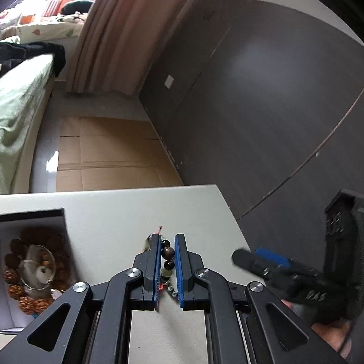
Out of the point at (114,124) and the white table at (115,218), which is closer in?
the white table at (115,218)
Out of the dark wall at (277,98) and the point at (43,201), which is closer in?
the point at (43,201)
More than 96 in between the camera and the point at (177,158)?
no
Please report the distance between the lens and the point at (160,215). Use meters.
0.264 m
